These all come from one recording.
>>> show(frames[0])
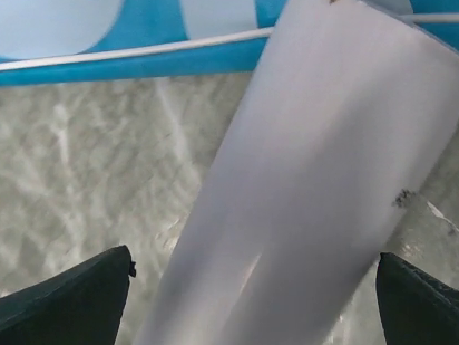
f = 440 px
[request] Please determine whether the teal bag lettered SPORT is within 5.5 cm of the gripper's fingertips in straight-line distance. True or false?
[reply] false
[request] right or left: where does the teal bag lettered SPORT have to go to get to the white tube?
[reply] right
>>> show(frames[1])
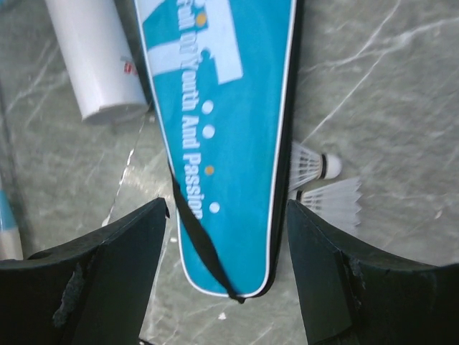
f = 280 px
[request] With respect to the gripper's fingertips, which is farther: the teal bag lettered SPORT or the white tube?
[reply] the white tube
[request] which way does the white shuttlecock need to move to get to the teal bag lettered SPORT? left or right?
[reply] left
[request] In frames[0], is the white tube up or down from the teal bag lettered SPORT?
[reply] down
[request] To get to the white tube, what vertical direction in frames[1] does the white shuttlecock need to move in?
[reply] up
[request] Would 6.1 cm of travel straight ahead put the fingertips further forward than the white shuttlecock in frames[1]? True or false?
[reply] false
